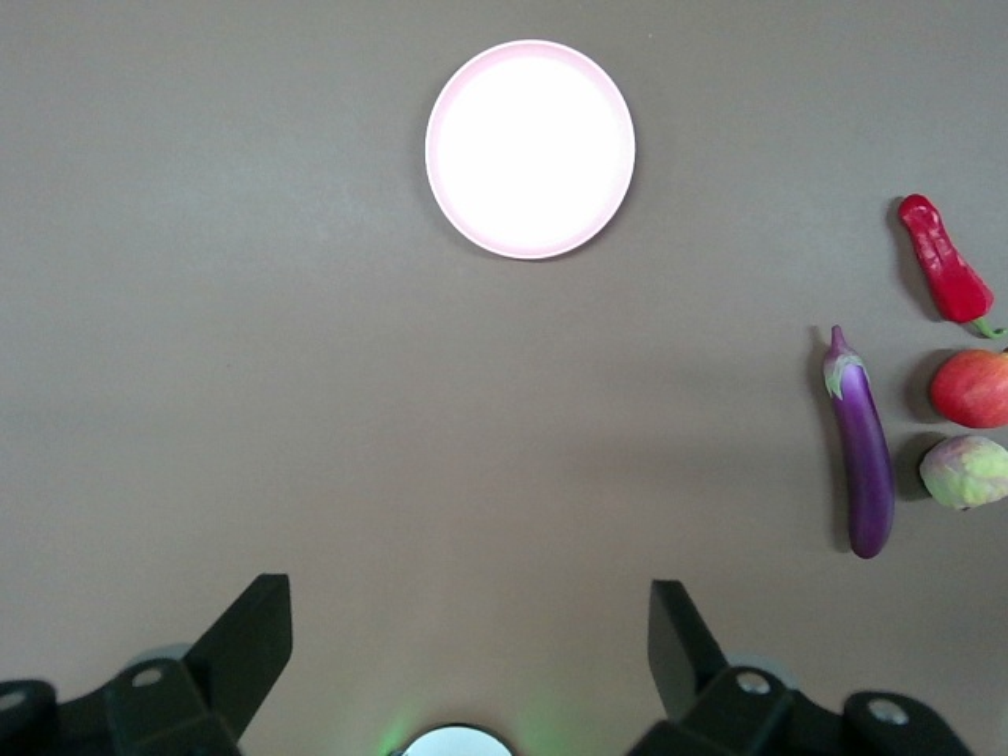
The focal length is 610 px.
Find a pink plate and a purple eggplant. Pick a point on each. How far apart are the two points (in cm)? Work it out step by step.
Pink plate: at (529, 129), depth ≈ 58.8 cm
Purple eggplant: at (867, 452), depth ≈ 60.2 cm
Difference across the image ≈ 45.9 cm
Depth difference = 60.2 − 58.8 = 1.4 cm
Straight-line distance = √(difference across the image² + depth difference²) = √(45.9² + 1.4²) = 45.9 cm
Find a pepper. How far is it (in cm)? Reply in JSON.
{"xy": [961, 292], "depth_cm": 57.9}
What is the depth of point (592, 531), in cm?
66.2
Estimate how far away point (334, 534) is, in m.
0.67
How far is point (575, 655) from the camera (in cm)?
68.7
